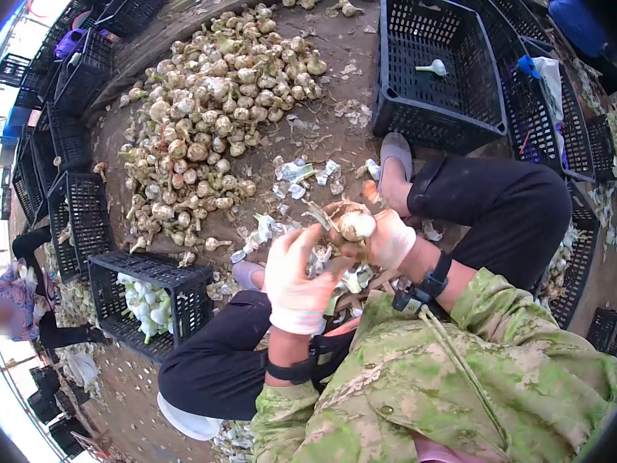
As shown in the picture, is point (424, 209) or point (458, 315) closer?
point (458, 315)

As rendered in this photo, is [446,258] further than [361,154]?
No

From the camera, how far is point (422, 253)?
0.29 meters

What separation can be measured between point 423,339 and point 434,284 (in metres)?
0.08

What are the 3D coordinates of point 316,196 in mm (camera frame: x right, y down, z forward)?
(23, -97, 652)

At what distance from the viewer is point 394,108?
1.390 ft

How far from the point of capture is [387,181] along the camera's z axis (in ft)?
1.76

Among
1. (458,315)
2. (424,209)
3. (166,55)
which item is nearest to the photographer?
(458,315)

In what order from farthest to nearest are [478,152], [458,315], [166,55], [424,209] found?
[166,55] > [478,152] > [424,209] > [458,315]

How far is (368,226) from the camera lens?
29.7 cm

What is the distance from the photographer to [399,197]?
1.649ft

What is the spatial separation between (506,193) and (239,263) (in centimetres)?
68.5

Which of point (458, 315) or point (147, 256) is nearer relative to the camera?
point (458, 315)

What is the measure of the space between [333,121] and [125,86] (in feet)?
3.65

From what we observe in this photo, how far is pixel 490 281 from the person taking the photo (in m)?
0.25

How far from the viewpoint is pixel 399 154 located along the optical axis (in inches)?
21.33

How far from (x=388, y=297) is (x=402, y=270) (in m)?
0.10

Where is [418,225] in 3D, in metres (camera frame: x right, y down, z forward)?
(0.317, -0.019, 0.629)

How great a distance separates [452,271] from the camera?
279 mm

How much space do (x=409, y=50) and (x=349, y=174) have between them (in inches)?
19.31

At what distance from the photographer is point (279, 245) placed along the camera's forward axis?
0.29 meters

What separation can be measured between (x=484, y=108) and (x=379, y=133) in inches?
12.01

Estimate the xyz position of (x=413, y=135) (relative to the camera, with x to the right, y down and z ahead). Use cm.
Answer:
(28.7, -26.1, 56.2)
